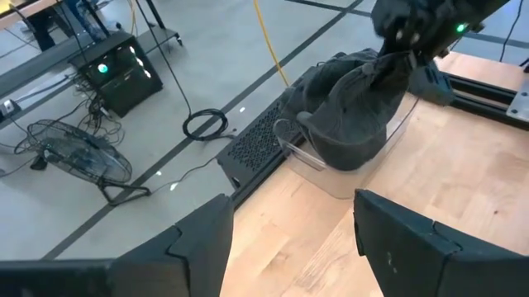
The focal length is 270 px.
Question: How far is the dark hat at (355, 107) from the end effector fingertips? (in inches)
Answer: 12.8 in

